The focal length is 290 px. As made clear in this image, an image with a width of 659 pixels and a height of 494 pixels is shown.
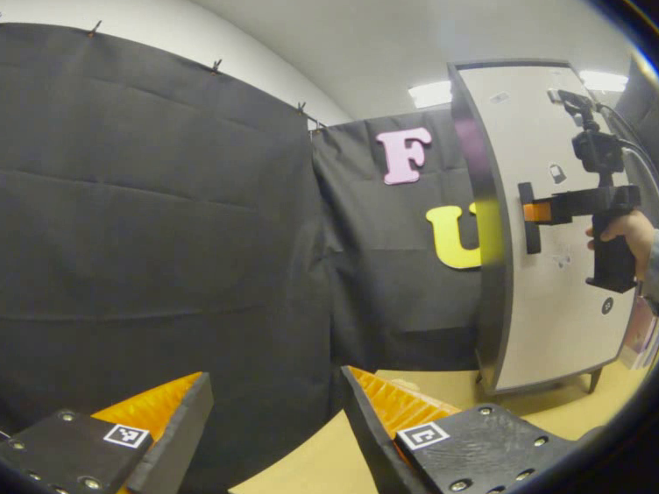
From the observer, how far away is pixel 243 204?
1145 millimetres

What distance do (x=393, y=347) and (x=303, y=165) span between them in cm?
128.8

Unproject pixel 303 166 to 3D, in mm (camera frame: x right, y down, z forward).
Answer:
(-148, -559, 1656)

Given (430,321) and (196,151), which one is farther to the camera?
(430,321)

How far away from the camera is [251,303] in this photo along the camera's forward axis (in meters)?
1.05

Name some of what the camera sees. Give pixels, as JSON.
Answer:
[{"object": "bench", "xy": [316, 469]}]

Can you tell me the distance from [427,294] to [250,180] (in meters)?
1.05

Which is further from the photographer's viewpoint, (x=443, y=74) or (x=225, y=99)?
(x=443, y=74)

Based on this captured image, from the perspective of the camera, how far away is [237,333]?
95.7 cm

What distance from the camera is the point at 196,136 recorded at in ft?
3.24

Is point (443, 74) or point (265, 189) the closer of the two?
point (265, 189)

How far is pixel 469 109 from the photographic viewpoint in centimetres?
61.7

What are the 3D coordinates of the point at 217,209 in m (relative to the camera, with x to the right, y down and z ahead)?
(-0.431, -0.162, 1.014)

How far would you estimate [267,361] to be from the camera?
1035 millimetres

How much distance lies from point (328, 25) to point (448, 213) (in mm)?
2987

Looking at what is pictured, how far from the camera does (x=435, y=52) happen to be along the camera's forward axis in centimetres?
273.8

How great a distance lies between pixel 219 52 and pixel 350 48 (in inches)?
72.89

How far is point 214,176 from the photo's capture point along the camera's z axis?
1.03 m
